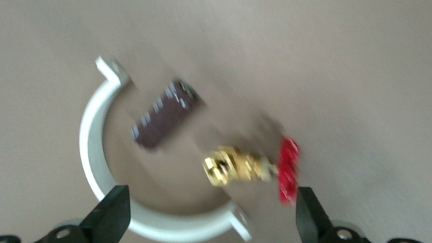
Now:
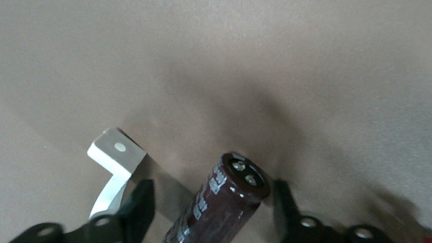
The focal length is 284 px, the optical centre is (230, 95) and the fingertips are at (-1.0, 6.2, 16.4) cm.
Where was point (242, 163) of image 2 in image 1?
[186, 87]
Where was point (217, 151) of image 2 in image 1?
[173, 76]
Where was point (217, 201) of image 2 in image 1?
[168, 102]
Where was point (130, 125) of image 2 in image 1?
[121, 56]
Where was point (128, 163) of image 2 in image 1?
[119, 76]
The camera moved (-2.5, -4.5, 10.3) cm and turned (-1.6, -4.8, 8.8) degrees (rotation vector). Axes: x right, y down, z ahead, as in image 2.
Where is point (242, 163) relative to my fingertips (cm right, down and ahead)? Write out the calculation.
In image 1: (186, 87)
Lens distortion: small
Without the rotation = (186, 87) rotated by (1.6, 4.8, -8.8) degrees = (209, 84)
Disparity in y = 84 - 163 = -79 px
Pixels from centre = 84 - 95 = -11 px
Depth = (focal length * move down - pixels from centre * move ahead) / disparity = (284 * (-4.5) - (-11) * 10.3) / (-79) = (-1278 - (-113.3)) / (-79) = -1164.7 / (-79) = 14.7 cm
Right of the camera = (x - centre x) * depth / focal length = (242 - 230) * 14.7 / 284 = 0.6 cm
Down from the camera = (y - centre y) * depth / focal length = (163 - 95) * 14.7 / 284 = 3.5 cm
From the fingertips = (right, down, depth) - fingertips = (0.6, 3.5, 14.7) - (-1.0, 6.2, 16.4) = (1.6, -2.7, -1.7) cm
Between the fingers? no
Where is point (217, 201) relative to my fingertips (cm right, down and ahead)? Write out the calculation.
In image 1: (168, 102)
Lens distortion: small
Without the rotation = (168, 102) rotated by (1.6, 4.8, -8.8) degrees = (194, 102)
Disparity in y = 102 - 201 = -99 px
Pixels from centre = 102 - 95 = 7 px
Depth = (focal length * move down - pixels from centre * move ahead) / disparity = (284 * (-4.5) - 7 * 10.3) / (-99) = (-1278 - 72.1) / (-99) = -1350.1 / (-99) = 13.6 cm
Right of the camera = (x - centre x) * depth / focal length = (217 - 230) * 13.6 / 284 = -0.6 cm
Down from the camera = (y - centre y) * depth / focal length = (201 - 95) * 13.6 / 284 = 5.1 cm
From the fingertips = (right, down, depth) - fingertips = (-0.6, 5.1, 13.6) - (-1.0, 6.2, 16.4) = (0.4, -1.1, -2.8) cm
Between the fingers? maybe
